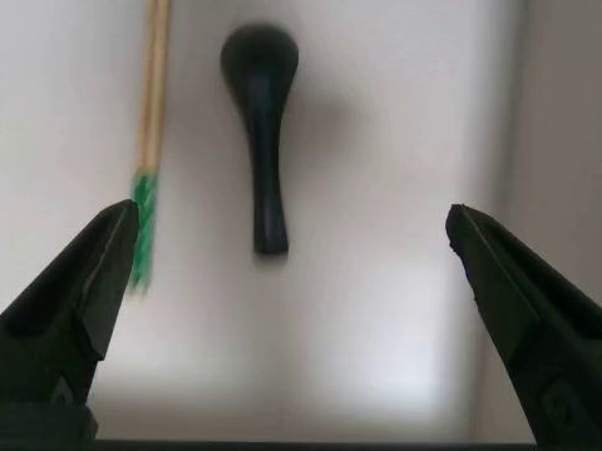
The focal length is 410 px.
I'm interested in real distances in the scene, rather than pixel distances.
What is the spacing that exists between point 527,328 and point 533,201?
0.553 feet

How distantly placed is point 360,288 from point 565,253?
10.8cm

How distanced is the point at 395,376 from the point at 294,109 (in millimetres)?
182

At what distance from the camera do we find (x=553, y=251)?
21.8 cm

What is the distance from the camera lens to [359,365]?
26.6 cm

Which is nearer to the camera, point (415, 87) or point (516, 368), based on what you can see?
point (516, 368)

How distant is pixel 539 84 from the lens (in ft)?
0.777

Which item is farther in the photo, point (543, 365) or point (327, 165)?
point (327, 165)

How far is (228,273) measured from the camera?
25.1 cm

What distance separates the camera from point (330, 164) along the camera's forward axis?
0.848 ft

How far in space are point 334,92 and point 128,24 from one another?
5.25 inches

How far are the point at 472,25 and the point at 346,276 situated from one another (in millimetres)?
179

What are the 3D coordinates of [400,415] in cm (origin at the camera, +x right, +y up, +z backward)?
(6.4, -12.4, -27.2)

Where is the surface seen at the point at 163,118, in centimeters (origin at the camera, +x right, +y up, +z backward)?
(-8.4, 6.6, -24.5)

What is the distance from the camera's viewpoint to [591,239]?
0.196 m

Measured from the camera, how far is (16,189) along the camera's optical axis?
0.768 ft

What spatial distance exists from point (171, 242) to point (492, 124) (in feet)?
0.707

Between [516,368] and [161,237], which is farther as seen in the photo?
[161,237]

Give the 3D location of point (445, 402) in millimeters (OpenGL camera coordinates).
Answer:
(94, -116, -274)

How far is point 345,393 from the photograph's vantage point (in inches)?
10.51

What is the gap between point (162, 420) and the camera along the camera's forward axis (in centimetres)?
25.5
